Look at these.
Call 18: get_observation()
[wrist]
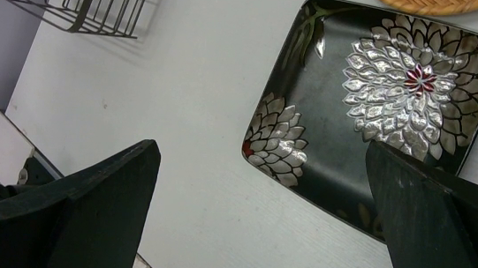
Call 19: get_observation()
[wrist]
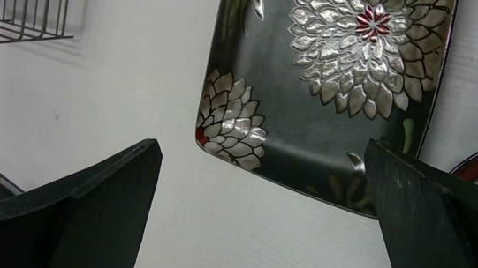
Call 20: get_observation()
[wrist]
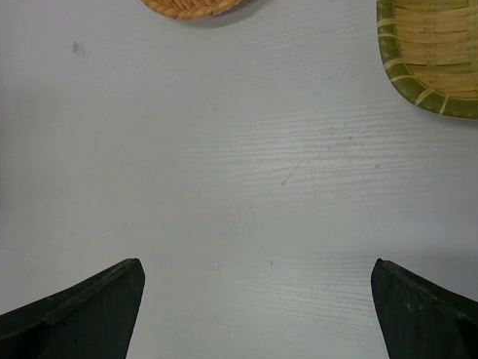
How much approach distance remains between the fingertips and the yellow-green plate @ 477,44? approximately 6.0 in
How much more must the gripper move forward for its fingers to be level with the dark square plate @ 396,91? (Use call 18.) approximately 5.3 in
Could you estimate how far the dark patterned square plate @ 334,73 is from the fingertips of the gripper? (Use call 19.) approximately 6.1 in
